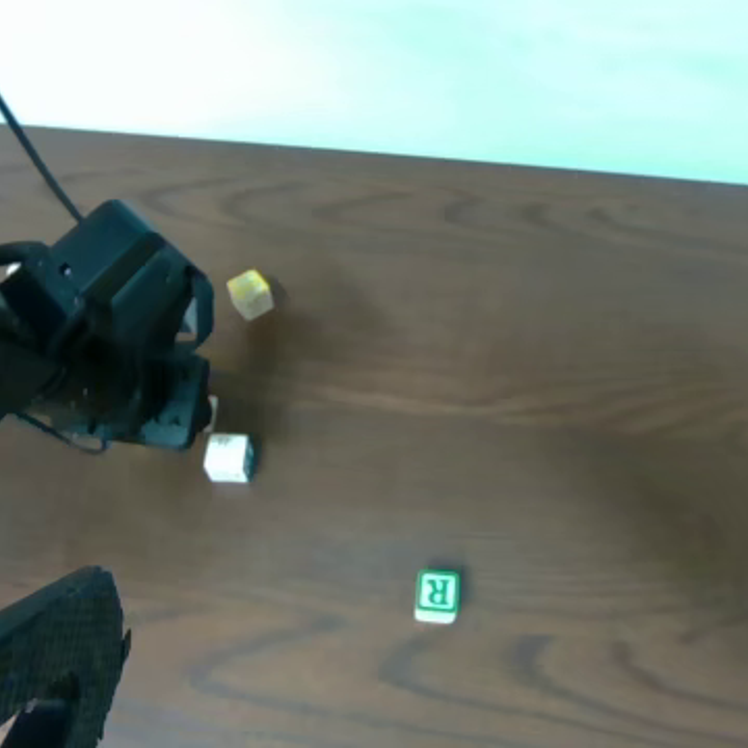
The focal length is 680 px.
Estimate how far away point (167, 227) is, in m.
0.709
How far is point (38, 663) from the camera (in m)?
0.077
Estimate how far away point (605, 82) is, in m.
0.716
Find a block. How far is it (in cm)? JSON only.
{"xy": [437, 582], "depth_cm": 49.3}
